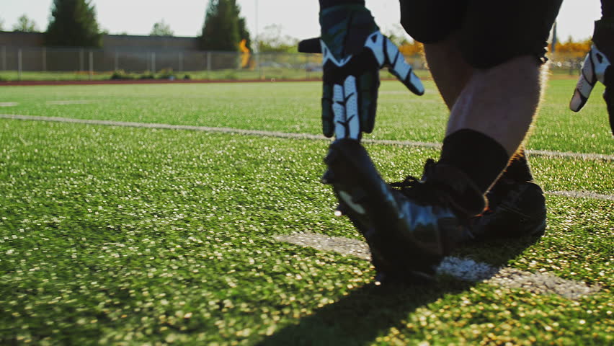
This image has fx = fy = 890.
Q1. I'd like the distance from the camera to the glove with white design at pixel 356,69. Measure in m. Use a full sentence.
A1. The camera is separated from the glove with white design at pixel 356,69 by 1.33 m.

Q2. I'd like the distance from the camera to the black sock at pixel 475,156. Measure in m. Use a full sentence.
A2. The camera is separated from the black sock at pixel 475,156 by 1.42 m.

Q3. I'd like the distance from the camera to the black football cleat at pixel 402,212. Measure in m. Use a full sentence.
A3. The camera is separated from the black football cleat at pixel 402,212 by 1.33 m.

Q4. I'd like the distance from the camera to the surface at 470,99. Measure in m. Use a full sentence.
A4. The camera is separated from the surface at 470,99 by 1.49 m.

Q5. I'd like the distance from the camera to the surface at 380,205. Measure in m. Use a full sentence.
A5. The camera is separated from the surface at 380,205 by 1.31 m.

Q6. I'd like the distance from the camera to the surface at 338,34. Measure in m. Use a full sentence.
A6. The camera is separated from the surface at 338,34 by 1.36 m.

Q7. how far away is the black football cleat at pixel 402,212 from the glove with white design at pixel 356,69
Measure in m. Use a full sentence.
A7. The distance separating the glove with white design at pixel 356,69 and the black football cleat at pixel 402,212 is roughly 0.22 m.

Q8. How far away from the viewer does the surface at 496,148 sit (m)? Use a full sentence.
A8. From where the picture was taken, the surface at 496,148 is about 1.44 m away.

